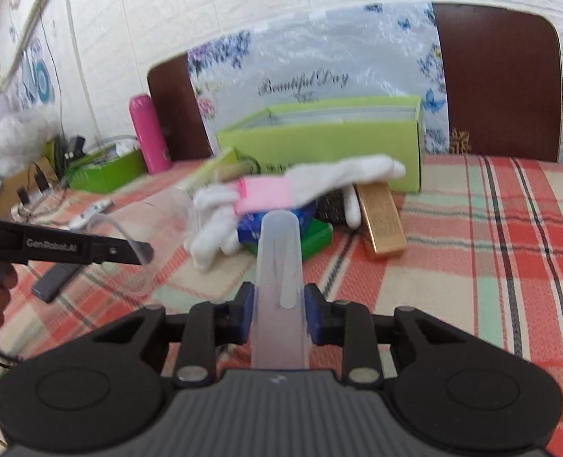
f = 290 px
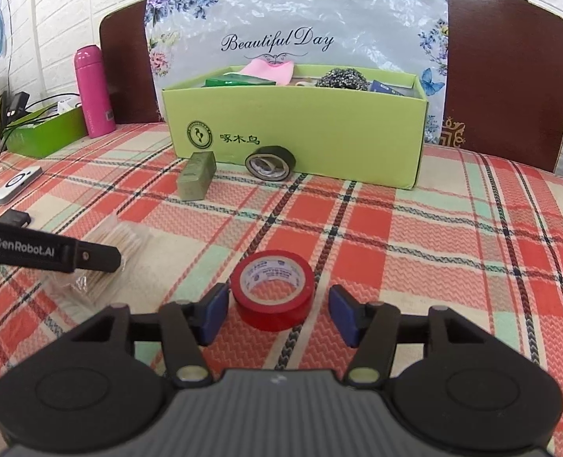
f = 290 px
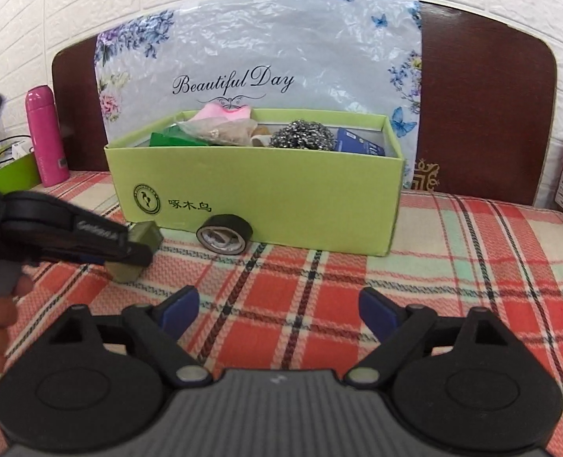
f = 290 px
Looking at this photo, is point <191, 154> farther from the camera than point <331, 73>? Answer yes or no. no
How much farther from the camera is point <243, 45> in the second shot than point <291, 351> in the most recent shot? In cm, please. 20.4 cm
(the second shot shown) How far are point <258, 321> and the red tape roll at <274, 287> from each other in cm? 2.0 cm
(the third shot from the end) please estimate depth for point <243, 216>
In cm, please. 27.6 cm
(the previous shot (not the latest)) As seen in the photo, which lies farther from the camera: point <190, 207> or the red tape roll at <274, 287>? point <190, 207>
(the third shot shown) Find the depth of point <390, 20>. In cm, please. 25.9 cm
